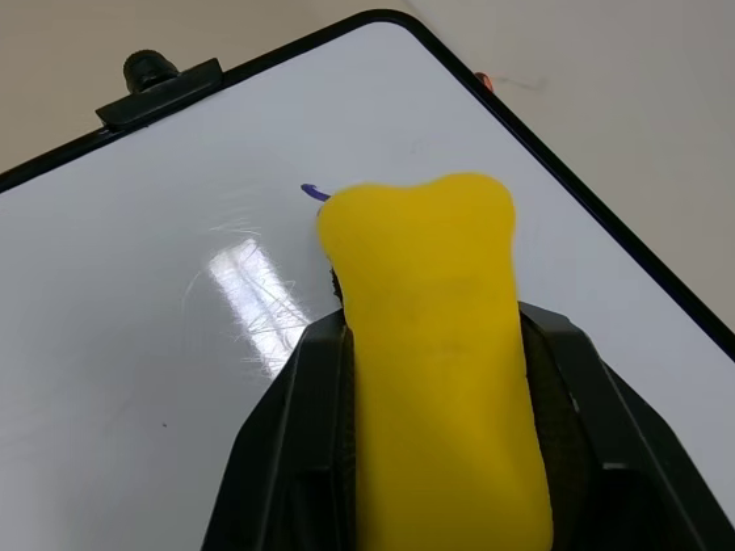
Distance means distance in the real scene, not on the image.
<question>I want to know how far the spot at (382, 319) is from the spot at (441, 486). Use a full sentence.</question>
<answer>Measured in 3D, the distance from the spot at (382, 319) to the spot at (441, 486) is 2.7 centimeters.</answer>
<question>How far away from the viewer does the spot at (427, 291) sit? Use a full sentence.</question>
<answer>The spot at (427, 291) has a depth from the camera of 8.6 centimeters.</answer>
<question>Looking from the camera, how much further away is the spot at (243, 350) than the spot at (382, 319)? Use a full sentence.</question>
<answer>Along the optical axis, the spot at (243, 350) lies beyond the spot at (382, 319) by 2.0 centimeters.</answer>
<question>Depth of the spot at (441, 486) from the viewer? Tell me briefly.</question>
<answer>The spot at (441, 486) sits 7.4 centimeters from the camera.</answer>
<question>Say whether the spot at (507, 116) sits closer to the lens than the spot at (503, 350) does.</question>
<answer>No.</answer>
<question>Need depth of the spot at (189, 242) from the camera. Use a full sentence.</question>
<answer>Looking through the camera, the spot at (189, 242) is about 11.4 centimeters away.</answer>
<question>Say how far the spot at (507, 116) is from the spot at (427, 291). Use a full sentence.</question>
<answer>From the spot at (507, 116) to the spot at (427, 291) it is 6.3 centimeters.</answer>
